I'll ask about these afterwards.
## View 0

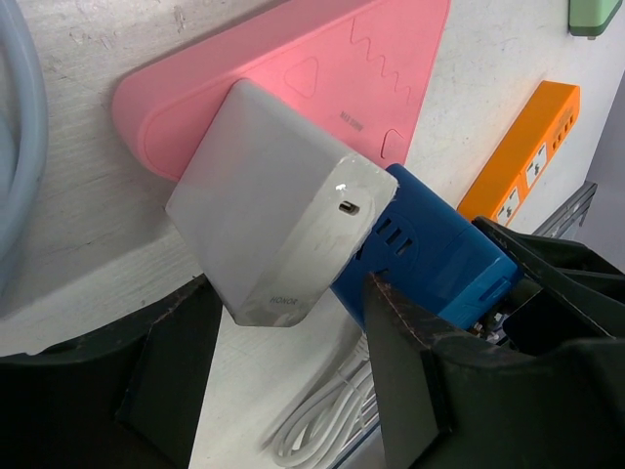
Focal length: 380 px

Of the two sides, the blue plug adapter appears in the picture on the right.
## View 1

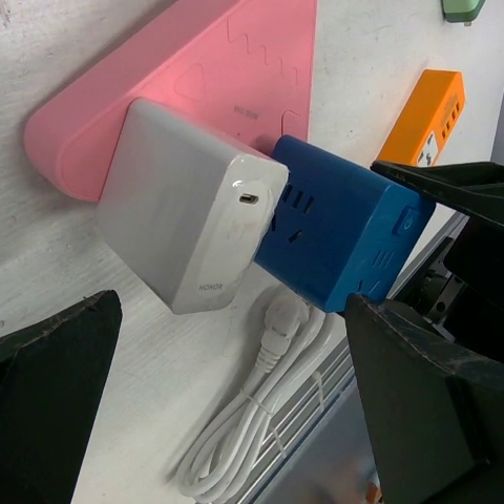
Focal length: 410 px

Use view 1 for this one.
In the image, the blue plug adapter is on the right.
